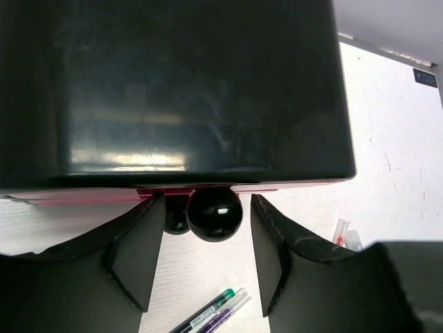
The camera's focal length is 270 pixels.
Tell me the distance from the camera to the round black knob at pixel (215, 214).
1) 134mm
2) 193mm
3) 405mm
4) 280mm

1)

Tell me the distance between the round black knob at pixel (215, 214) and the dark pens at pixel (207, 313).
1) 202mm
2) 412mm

1)

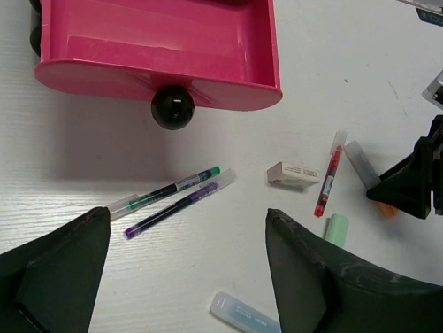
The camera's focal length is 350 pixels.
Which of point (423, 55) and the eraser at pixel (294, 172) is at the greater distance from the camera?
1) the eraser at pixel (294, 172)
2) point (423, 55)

2)

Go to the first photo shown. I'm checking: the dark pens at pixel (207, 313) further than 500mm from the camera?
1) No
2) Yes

1)

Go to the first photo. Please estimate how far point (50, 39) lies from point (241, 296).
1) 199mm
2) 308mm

2)

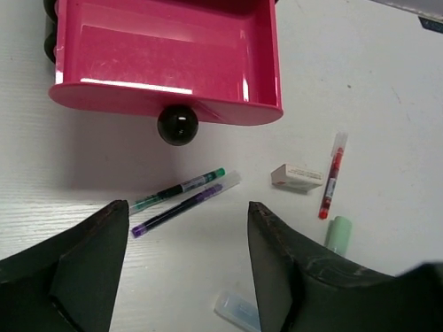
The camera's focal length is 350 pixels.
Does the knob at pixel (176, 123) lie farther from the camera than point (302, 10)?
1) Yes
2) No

2)

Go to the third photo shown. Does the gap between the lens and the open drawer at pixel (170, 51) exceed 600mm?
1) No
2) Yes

1)

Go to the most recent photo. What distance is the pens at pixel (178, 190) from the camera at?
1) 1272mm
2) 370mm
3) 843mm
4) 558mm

2)

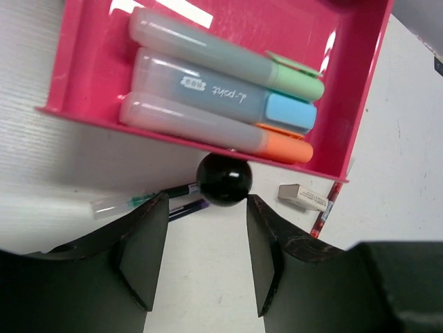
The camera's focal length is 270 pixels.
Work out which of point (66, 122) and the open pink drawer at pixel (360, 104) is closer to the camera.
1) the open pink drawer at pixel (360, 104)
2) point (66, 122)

1)

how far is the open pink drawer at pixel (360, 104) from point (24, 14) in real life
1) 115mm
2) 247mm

2)

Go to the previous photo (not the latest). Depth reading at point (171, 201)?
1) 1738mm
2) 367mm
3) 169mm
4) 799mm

2)

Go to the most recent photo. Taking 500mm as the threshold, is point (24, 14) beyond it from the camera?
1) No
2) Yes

1)

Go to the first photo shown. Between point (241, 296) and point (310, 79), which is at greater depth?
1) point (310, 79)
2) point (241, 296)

2)

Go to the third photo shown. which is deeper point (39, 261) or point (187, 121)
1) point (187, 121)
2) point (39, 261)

1)

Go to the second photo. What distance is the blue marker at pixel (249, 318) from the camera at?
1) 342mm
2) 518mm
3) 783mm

1)

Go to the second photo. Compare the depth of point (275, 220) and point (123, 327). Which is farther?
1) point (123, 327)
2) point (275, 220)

1)

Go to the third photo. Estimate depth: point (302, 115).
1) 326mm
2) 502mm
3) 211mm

2)

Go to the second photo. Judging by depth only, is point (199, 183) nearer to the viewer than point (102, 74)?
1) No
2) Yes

1)

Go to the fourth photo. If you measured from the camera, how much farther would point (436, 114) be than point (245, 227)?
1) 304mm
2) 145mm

1)

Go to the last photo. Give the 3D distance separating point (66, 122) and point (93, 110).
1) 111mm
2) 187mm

1)

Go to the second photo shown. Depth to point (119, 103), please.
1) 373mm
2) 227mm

1)

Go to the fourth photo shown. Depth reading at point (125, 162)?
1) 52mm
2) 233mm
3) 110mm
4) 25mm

2)

